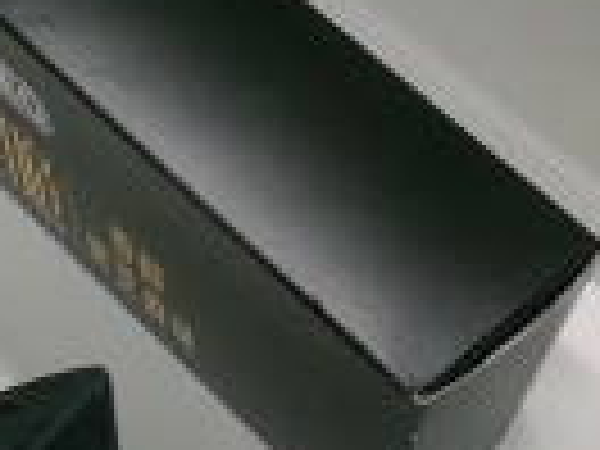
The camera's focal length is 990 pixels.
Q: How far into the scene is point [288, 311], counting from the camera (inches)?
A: around 6 in
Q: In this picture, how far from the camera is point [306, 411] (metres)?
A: around 0.17 m
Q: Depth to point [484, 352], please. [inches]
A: around 6 in
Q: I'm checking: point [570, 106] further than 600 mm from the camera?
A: no
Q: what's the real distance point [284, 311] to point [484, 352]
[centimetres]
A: around 3 cm
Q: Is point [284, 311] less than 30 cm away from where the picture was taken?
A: yes
